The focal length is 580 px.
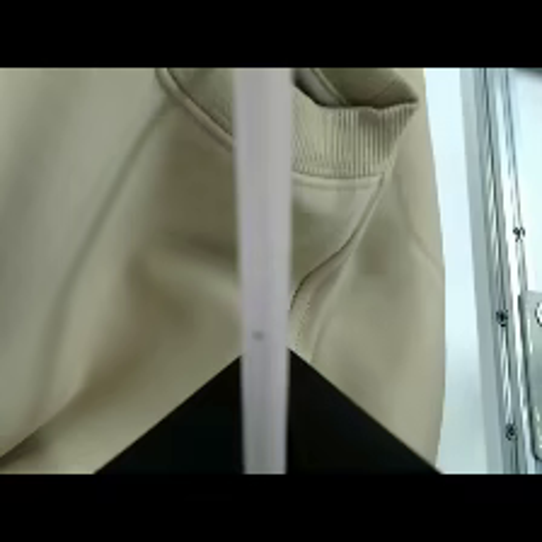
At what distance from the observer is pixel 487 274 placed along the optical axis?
14.33 inches

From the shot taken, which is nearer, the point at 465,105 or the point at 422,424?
the point at 422,424

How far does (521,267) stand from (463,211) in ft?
0.167

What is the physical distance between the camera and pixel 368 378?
290 mm

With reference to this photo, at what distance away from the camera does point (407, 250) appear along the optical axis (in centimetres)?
32.2

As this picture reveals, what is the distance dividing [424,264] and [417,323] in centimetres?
3.6

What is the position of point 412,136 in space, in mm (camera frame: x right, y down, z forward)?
(94, -85, 344)

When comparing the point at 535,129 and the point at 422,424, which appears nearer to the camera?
the point at 422,424

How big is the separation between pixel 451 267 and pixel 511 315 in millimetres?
48

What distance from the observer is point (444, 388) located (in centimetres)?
30.0

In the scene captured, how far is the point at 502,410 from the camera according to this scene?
1.128 ft

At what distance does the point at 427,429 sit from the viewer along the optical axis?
285 mm

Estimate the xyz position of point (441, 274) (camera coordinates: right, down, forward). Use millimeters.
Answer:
(106, -3, 327)

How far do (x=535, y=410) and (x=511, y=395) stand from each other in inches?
0.58

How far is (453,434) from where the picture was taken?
0.332 metres

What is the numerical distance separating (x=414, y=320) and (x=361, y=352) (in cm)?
3.4

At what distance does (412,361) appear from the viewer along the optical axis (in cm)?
29.5

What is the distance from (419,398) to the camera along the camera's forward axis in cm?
28.9

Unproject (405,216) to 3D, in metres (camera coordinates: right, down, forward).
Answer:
(0.086, -0.036, 0.327)

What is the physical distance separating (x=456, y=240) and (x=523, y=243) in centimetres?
4.9
